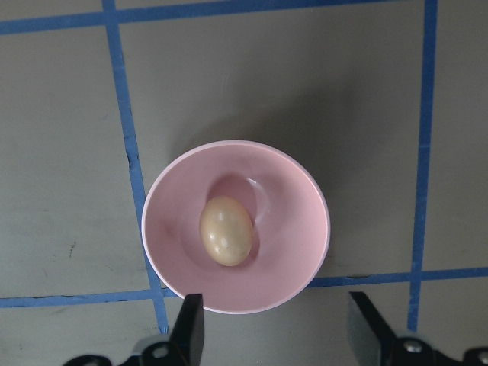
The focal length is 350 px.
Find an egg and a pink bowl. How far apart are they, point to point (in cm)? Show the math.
Egg: at (226, 225), depth ≈ 27.6 cm
Pink bowl: at (284, 201), depth ≈ 29.1 cm
Gap across the image ≈ 5.0 cm
Depth gap = 29.1 - 27.6 = 1.5 cm
Total distance = sqrt(gap across the image^2 + depth gap^2) = sqrt(5.0^2 + 1.5^2) = 5.2 cm
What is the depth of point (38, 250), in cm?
32.1
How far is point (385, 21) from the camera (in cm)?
26.4
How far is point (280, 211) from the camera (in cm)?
29.6
